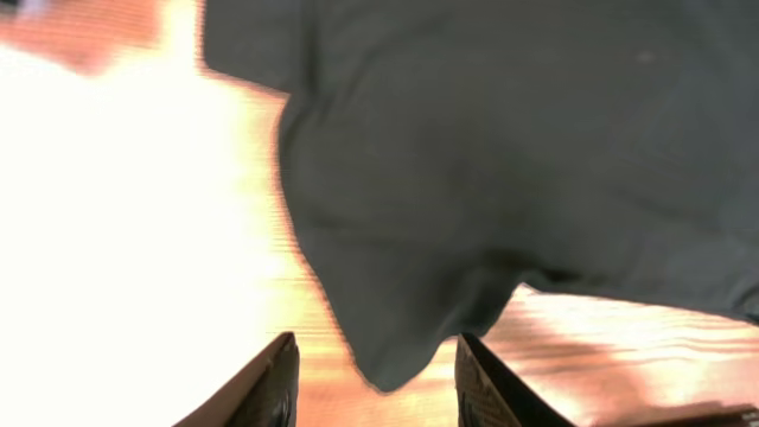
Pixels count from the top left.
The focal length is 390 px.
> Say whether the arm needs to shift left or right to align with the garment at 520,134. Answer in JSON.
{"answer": "right"}
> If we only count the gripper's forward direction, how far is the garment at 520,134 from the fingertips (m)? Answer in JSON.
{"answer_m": 0.250}
